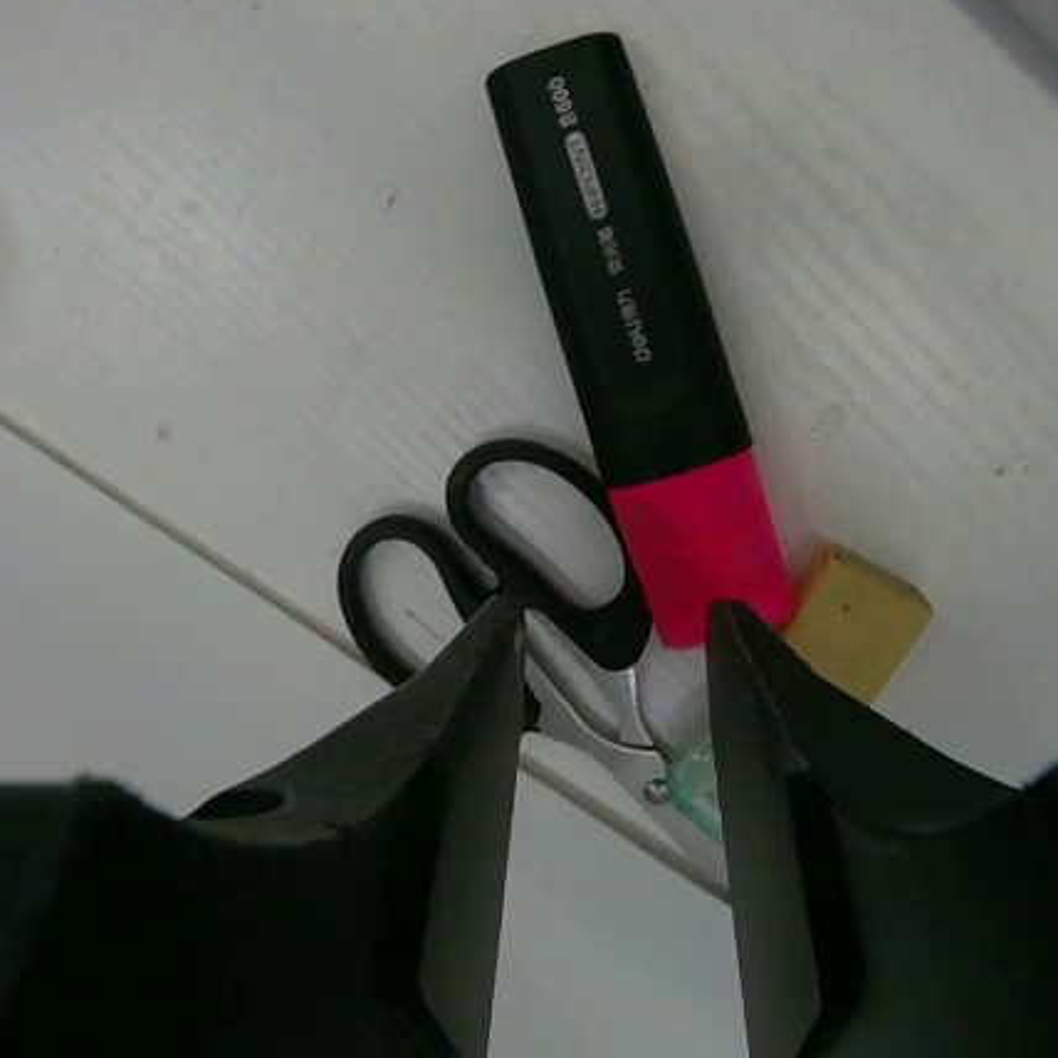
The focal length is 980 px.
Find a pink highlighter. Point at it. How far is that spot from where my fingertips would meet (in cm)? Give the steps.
Where the fingertips would meet: pixel (612, 624), depth ≈ 14.9 cm
Pink highlighter: pixel (616, 260), depth ≈ 16.1 cm
Ahead = object depth - fingertip depth = 16.1 - 14.9 = 1.2 cm
Right of the fingertips ≈ 0.1 cm
Down from the fingertips ≈ -5.8 cm
Straight-line distance = sqrt(ahead^2 + right^2 + down^2) = sqrt(1.2^2 + 0.1^2 + (-5.8)^2) = 5.9 cm
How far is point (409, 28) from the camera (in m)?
0.166
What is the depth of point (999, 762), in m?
0.193
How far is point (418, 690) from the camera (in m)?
0.105
